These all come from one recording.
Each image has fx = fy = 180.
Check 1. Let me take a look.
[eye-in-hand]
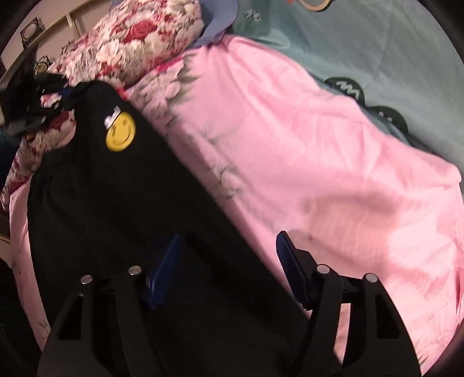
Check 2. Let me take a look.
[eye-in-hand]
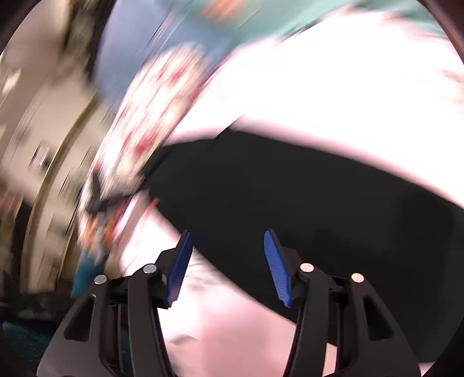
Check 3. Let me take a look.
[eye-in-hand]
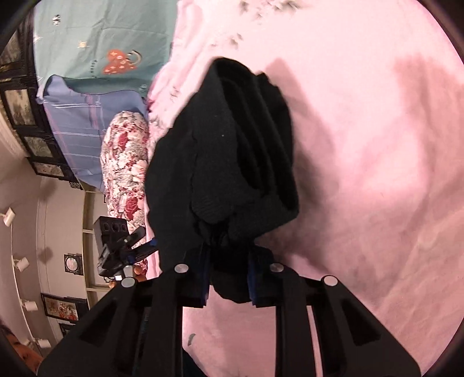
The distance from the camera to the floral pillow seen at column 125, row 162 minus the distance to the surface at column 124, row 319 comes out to 57.4 cm.
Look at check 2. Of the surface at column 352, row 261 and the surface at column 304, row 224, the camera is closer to the surface at column 352, row 261.
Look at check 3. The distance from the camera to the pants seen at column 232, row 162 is 9.5 cm.
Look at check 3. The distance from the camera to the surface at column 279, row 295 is 6.8 cm.
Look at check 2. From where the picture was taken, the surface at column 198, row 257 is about 24.3 cm away.
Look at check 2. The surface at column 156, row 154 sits 47.3 cm from the camera.
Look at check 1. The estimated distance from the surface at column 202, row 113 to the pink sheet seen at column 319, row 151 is 15.7 cm.
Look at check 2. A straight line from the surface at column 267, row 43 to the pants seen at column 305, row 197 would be 48.7 cm long.
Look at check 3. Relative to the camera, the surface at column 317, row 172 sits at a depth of 10.7 cm.
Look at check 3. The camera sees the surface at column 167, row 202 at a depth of 14.7 cm.
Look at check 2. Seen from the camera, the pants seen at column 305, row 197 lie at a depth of 19.6 cm.
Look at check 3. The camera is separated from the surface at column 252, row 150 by 9.9 cm.
